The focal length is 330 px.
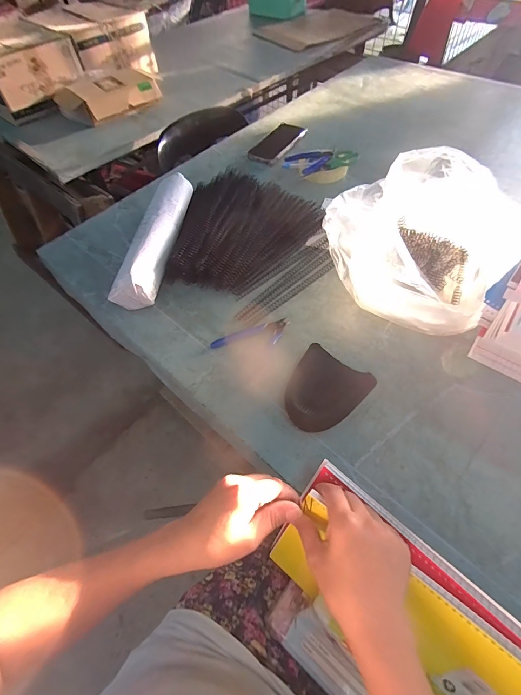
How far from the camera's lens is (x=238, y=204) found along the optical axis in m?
0.629

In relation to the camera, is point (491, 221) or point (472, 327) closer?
point (472, 327)

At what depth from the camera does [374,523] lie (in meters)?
0.281

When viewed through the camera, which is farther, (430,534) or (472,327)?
(472,327)

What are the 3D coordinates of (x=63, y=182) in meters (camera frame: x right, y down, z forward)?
(-0.668, -0.560, 1.114)

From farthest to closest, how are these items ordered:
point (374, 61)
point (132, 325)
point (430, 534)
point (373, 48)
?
point (373, 48) → point (374, 61) → point (132, 325) → point (430, 534)

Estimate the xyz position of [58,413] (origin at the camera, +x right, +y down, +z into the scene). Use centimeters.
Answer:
(-90.8, 29.8, 147.7)

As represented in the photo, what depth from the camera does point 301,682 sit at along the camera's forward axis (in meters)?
0.407

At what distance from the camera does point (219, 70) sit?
153.9 centimetres

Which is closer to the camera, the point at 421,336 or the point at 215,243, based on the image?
the point at 421,336

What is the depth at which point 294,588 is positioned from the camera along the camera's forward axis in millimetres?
444

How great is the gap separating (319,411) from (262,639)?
0.973 feet

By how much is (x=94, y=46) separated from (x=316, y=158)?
140.6 cm

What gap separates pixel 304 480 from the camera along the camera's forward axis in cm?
38.9

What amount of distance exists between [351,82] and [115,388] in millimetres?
1507

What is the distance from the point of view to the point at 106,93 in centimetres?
128.2

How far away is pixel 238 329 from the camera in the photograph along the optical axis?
1.686ft

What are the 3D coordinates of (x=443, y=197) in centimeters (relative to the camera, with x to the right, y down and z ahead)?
(32.8, -26.9, 58.8)

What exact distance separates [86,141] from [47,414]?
3.680 feet

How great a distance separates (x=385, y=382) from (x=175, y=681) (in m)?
0.414

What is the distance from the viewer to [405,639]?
24.3 centimetres

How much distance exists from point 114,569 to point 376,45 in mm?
2869

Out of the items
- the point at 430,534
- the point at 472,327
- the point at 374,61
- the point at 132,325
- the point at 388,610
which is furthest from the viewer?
the point at 374,61
